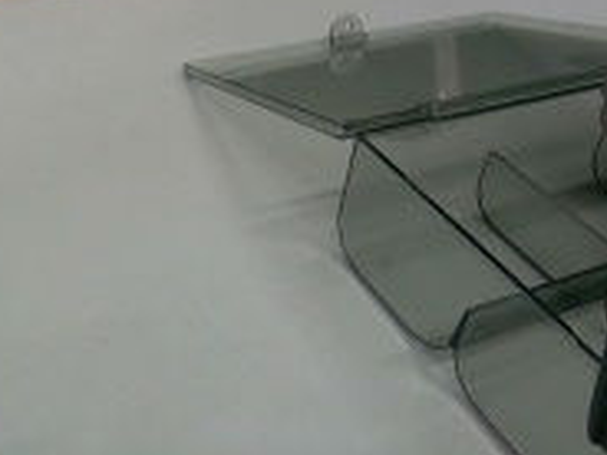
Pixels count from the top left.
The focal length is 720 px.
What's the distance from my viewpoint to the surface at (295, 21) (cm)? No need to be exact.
38cm

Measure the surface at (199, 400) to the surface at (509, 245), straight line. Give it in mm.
130mm

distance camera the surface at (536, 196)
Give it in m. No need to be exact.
0.29m

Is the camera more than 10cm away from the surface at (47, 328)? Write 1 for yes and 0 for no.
1

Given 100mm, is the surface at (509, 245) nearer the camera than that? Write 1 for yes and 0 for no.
0

